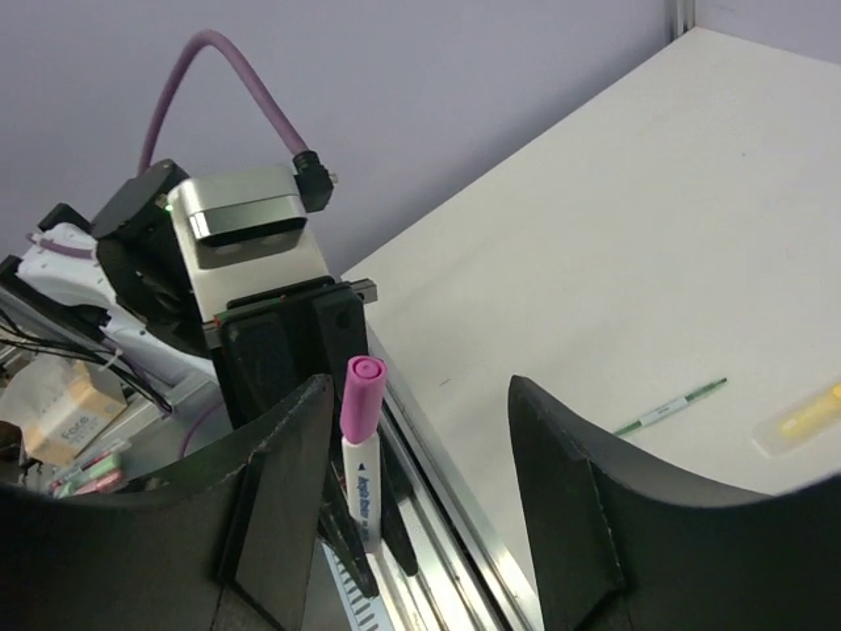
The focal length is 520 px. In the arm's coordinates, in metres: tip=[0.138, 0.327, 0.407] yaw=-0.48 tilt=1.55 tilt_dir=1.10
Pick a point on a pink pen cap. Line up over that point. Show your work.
Pink pen cap: at (365, 371)
Spot straight below the gripper: (605, 614)
Error right in the picture ≈ -0.017 m
Error up in the picture ≈ 0.008 m
Picture right, in the arm's axes = (cos(yaw), sin(yaw)) = (cos(-0.48), sin(-0.48)) = (0.887, -0.462)
Picture up, in the arm's axes = (-sin(yaw), cos(yaw)) = (0.462, 0.887)
Move = error right * picture right + error up * picture up = -0.017 * (0.887, -0.462) + 0.008 * (0.462, 0.887) = (-0.011, 0.015) m
Target = tip + move = (0.138, 0.327) + (-0.011, 0.015) = (0.127, 0.342) m
Length of the move = sqrt((-0.011)^2 + 0.015^2) = 0.019 m
Lined up before the move (within 0.02 m)? 0.019 < 0.02, so yes
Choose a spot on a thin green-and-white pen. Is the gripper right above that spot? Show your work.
Thin green-and-white pen: at (681, 401)
Spot straight below the gripper: (605, 614)
Error right in the picture ≈ 0.111 m
Error up in the picture ≈ 0.176 m
Picture right, in the arm's axes = (cos(yaw), sin(yaw)) = (cos(-0.48), sin(-0.48)) = (0.887, -0.462)
Picture up, in the arm's axes = (-sin(yaw), cos(yaw)) = (0.462, 0.887)
Move = error right * picture right + error up * picture up = 0.111 * (0.887, -0.462) + 0.176 * (0.462, 0.887) = (0.180, 0.105) m
Target = tip + move = (0.138, 0.327) + (0.180, 0.105) = (0.318, 0.432) m
Length of the move = sqrt(0.180^2 + 0.105^2) = 0.208 m
Lined up (within 0.02 m)? 0.208 >= 0.02, so no
